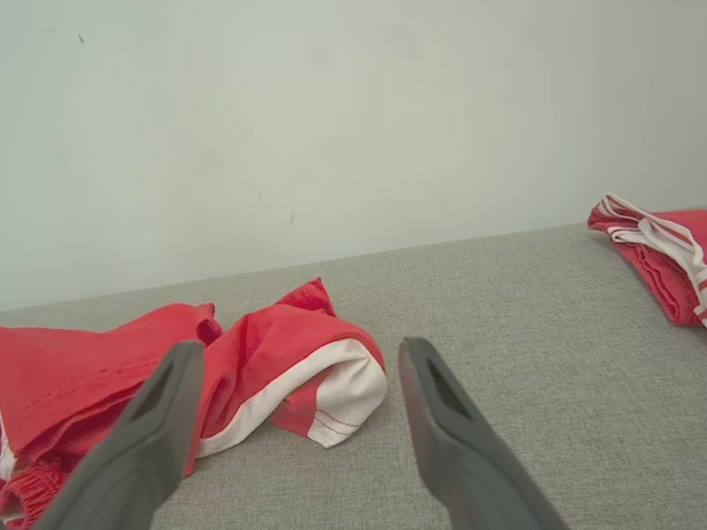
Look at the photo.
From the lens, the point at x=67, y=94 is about 57.9 centimetres away.
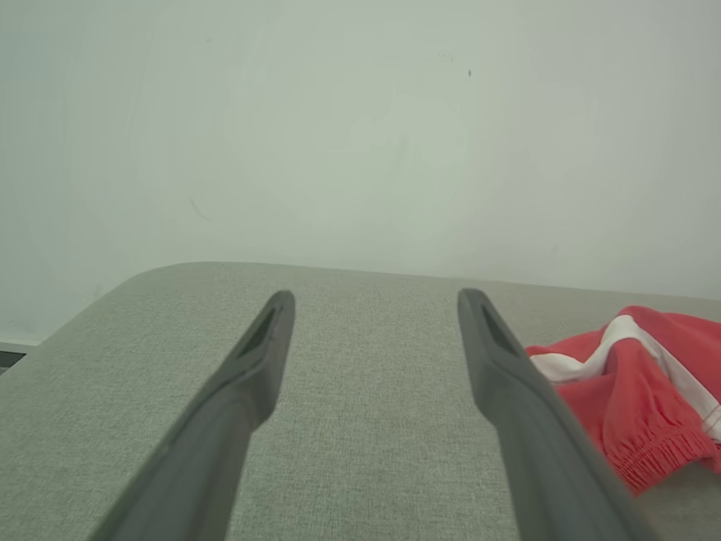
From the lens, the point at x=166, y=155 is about 61.3 centimetres away.
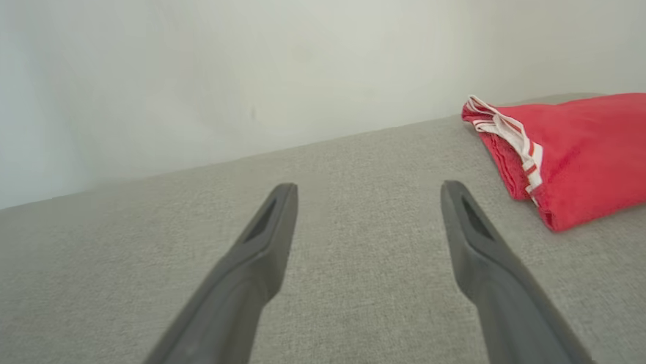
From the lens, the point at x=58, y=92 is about 58.1 centimetres away.
